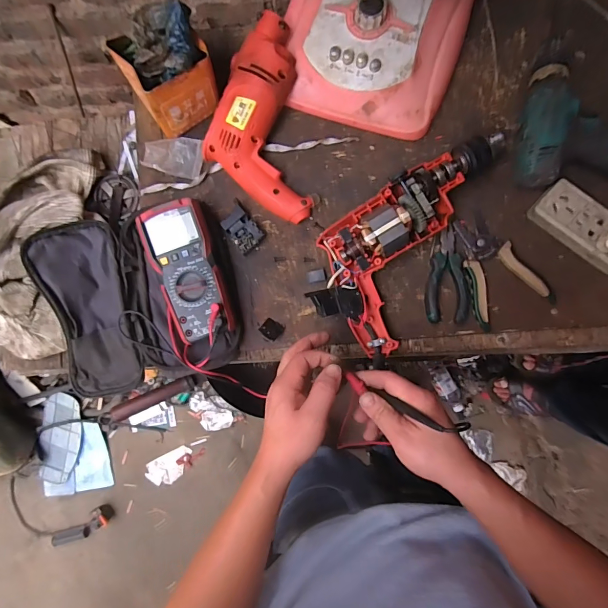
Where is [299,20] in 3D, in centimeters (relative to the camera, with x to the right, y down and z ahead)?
(-0.8, -37.3, 54.1)

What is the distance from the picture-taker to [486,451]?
1.299 meters

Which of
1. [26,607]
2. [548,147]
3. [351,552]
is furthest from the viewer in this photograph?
[26,607]

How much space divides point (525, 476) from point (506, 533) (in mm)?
1146

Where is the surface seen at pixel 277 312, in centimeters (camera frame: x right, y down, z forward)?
(-3.9, 1.3, 54.4)

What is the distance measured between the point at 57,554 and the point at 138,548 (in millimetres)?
295

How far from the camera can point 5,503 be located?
137.0 centimetres

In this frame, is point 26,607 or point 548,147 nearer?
point 548,147

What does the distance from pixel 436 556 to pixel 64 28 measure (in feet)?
3.219

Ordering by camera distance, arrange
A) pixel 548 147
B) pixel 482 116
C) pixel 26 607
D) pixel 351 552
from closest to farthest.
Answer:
1. pixel 351 552
2. pixel 548 147
3. pixel 482 116
4. pixel 26 607

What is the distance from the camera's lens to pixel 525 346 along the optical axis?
1.768ft

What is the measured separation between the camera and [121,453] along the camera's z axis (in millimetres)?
1360

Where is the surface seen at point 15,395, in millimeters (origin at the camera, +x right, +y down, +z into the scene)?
(-1023, 325, 1311)

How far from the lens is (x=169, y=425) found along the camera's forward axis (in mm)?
1361

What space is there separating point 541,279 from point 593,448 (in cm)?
104.4

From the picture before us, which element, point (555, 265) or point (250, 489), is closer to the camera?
point (250, 489)

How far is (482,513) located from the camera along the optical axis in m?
0.348

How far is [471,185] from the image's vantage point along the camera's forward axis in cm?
52.4

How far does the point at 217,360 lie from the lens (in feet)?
1.725

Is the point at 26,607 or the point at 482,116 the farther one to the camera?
the point at 26,607

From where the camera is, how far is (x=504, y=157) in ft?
1.795

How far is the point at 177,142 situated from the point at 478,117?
1.369 feet

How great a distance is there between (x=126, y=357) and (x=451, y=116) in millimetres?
558
